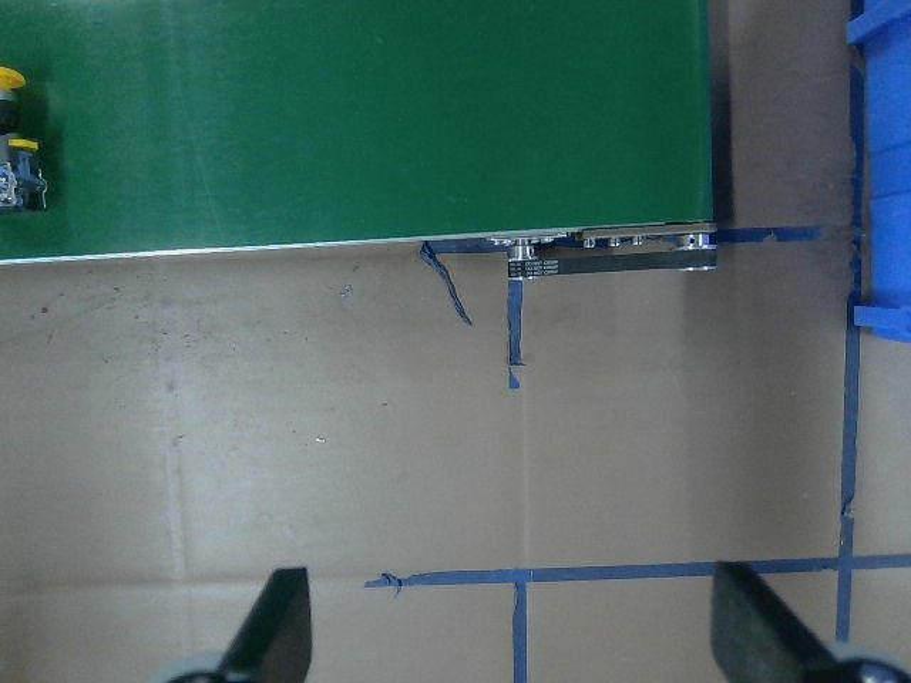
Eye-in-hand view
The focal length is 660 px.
Reaching the yellow cap seen at column 10, row 78 means the fingers travel 0.27 m to the left, 0.18 m up and 0.24 m forward.
